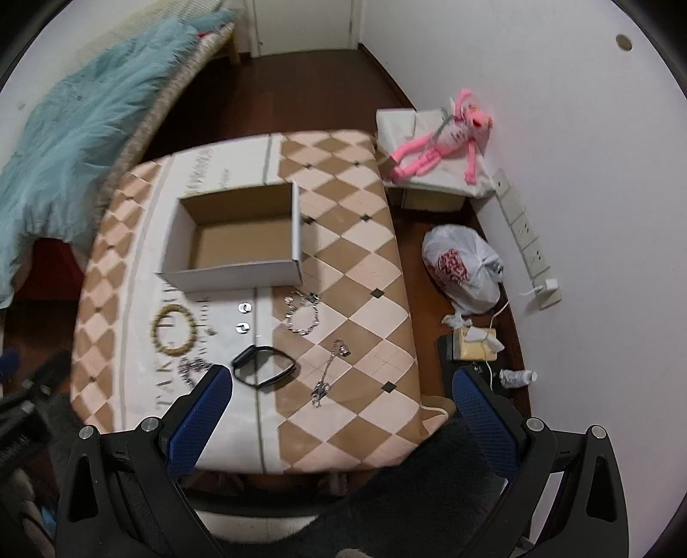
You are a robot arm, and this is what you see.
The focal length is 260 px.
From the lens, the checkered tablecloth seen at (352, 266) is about 35.7 centimetres away.
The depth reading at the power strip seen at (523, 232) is 62.3 centimetres.
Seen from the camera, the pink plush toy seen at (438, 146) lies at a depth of 75.6 centimetres.
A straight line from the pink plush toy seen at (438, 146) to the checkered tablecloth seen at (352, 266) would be 68.5 centimetres long.
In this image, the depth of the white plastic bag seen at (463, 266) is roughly 65.7 centimetres.
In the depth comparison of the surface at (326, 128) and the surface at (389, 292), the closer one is the surface at (389, 292).
